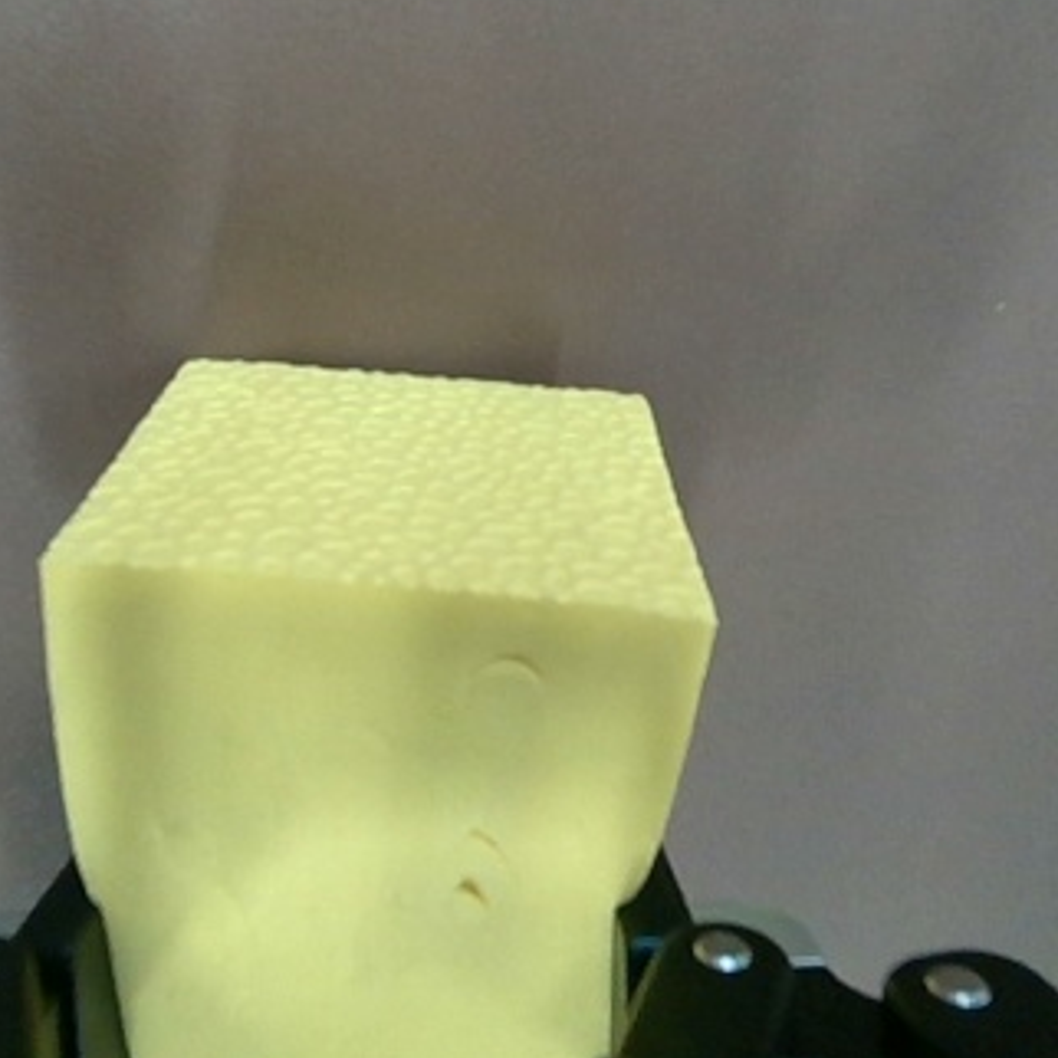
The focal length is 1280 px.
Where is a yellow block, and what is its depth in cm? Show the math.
Location: (382, 622)
Edges: (58, 721), (677, 768)
Apparent size = √((677 − 58)² + (768 − 721)²) = 621 px
Physical size ≈ 5.8 cm
Depth = focal length × physical size / apparent size = 1280 × 5.8 / 621 = 12.0 cm
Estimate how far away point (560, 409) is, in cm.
15.8
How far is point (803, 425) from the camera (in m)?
0.182
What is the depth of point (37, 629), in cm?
18.1
